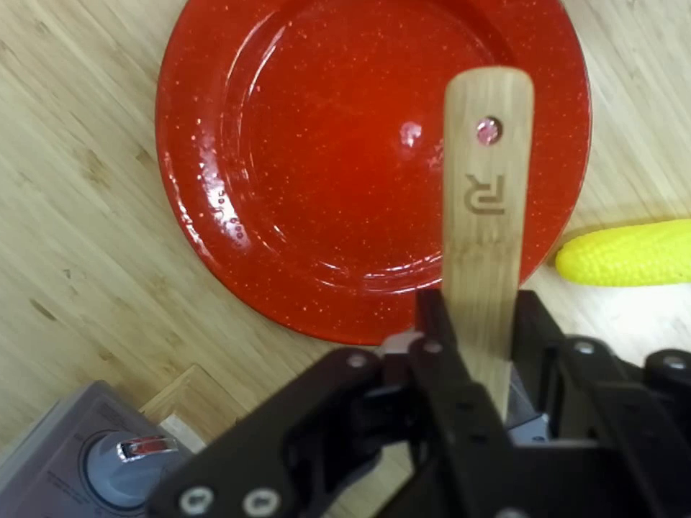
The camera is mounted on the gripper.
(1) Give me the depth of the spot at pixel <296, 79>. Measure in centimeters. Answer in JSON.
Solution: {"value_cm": 32.1}
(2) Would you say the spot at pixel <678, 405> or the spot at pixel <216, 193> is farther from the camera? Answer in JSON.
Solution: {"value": "spot at pixel <216, 193>"}
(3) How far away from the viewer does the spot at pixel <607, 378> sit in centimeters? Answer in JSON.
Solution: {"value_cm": 10.8}
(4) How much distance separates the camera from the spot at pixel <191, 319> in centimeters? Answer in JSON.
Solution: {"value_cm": 36.1}
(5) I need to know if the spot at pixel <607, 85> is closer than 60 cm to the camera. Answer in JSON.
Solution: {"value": true}
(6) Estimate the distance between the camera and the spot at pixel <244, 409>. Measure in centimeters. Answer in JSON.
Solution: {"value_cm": 38.2}
